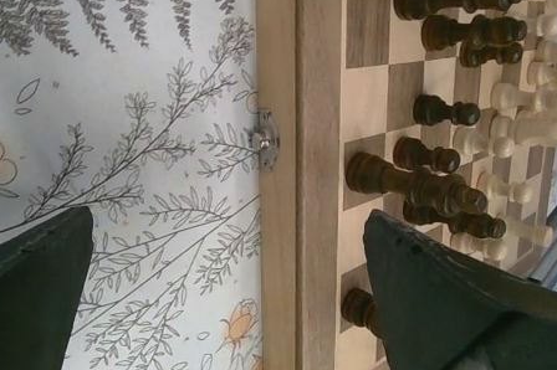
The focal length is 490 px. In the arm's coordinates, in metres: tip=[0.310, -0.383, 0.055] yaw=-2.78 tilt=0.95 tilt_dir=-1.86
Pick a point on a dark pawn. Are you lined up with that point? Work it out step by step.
Dark pawn: at (432, 109)
Where the gripper would land if lowered straight down: (156, 195)
Offset right in the picture ~ 0.130 m
Offset up in the picture ~ 0.029 m
Picture right, in the arm's axes = (cos(yaw), sin(yaw)) = (cos(-2.78), sin(-2.78)) = (-0.935, -0.354)
Picture up, in the arm's axes = (-sin(yaw), cos(yaw)) = (0.354, -0.935)
Move = offset right * picture right + offset up * picture up = 0.130 * (-0.935, -0.354) + 0.029 * (0.354, -0.935) = (-0.111, -0.073) m
Goal = tip + move = (0.310, -0.383) + (-0.111, -0.073) = (0.199, -0.456) m
Distance to move = sqrt((-0.111)**2 + (-0.073)**2) = 0.133 m
Lined up (within 0.02 m)? 0.133 >= 0.02, so no
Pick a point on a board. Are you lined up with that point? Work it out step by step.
Board: at (346, 66)
Where the gripper would land if lowered straight down: (156, 195)
Offset right in the picture ~ 0.071 m
Offset up in the picture ~ 0.048 m
Picture right, in the arm's axes = (cos(yaw), sin(yaw)) = (cos(-2.78), sin(-2.78)) = (-0.935, -0.354)
Picture up, in the arm's axes = (-sin(yaw), cos(yaw)) = (0.354, -0.935)
Move = offset right * picture right + offset up * picture up = 0.071 * (-0.935, -0.354) + 0.048 * (0.354, -0.935) = (-0.049, -0.070) m
Goal = tip + move = (0.310, -0.383) + (-0.049, -0.070) = (0.261, -0.453) m
Distance to move = sqrt((-0.049)**2 + (-0.070)**2) = 0.085 m
Lined up (within 0.02 m)? 0.085 >= 0.02, so no
